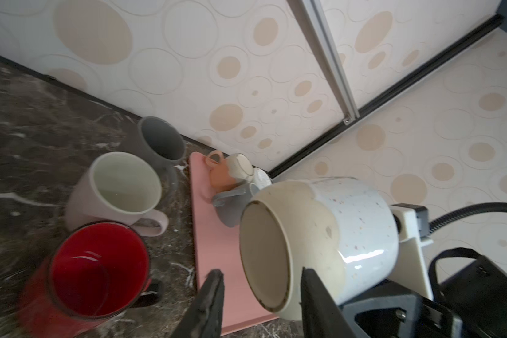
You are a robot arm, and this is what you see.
Would the hand remain short of the grey cup at 163,139 following a 10 centimetres forward move along its axis? Write 1 for yes and 0 for no. 1
In this wrist-cam shot, is the grey cup at 163,139 on the left or the right side of the fingers? Left
How far the fingers are from the red mug? I need it in cm. Approximately 28 centimetres
State the distance between the gripper fingertips and the pink tray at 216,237. I need it in cm. Approximately 40 centimetres
